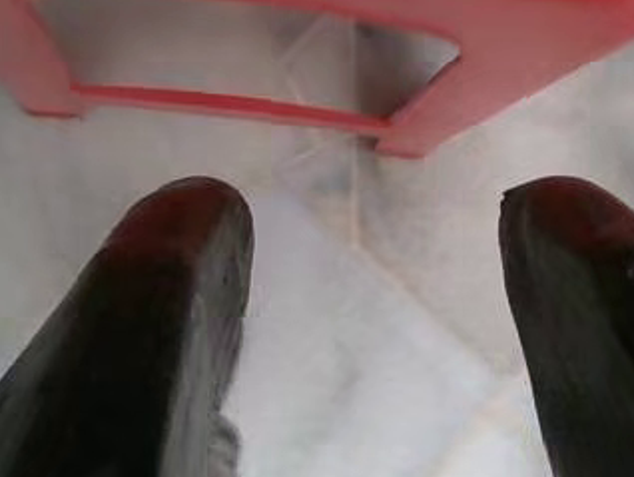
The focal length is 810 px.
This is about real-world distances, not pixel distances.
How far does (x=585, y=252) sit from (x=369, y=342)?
1.965 feet

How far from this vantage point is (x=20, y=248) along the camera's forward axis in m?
0.63

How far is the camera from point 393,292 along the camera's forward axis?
2.196 ft

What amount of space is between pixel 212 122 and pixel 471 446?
0.34 m

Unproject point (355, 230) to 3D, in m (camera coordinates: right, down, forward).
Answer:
(0.032, -0.008, 0.660)

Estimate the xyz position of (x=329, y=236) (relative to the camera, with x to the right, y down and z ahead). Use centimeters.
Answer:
(1.1, -0.3, 65.8)

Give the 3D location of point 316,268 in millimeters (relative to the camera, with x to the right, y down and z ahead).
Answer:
(0, 23, 659)

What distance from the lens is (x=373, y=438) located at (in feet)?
2.23

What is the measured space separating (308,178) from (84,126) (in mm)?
180

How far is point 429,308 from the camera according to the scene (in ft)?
2.21

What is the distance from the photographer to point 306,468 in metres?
0.68

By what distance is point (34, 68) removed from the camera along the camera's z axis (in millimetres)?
419

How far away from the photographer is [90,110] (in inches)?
24.49

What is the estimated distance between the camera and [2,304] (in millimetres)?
633

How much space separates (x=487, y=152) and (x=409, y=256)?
0.357 feet

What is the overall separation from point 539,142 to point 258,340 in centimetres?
28.6

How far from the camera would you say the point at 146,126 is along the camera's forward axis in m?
0.63
